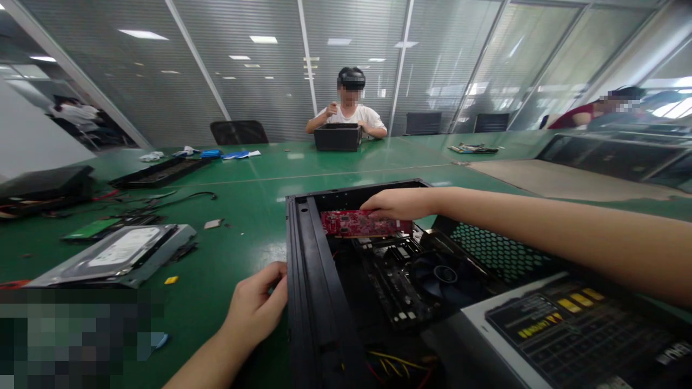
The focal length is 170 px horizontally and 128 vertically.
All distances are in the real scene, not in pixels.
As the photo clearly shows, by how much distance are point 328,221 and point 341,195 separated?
0.241 ft

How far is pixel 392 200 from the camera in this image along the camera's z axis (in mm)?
255

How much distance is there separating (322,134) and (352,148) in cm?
21.5

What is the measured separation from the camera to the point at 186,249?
1.253 feet

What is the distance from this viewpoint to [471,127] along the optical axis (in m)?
3.295

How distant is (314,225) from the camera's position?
0.757 feet

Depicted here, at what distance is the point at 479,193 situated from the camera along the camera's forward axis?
20.7 centimetres

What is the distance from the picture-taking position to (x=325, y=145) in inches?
41.87

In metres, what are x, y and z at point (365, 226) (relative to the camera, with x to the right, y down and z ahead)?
(0.031, 0.066, 0.314)

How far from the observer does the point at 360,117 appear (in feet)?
4.459

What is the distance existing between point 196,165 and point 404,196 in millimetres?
1104

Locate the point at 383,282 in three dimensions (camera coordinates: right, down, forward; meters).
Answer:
(0.059, 0.185, 0.285)

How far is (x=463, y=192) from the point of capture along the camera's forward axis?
21.7 centimetres

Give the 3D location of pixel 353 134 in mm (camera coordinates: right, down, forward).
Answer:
(29, -543, 1042)

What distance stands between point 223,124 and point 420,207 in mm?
2393

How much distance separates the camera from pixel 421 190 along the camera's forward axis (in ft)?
0.810
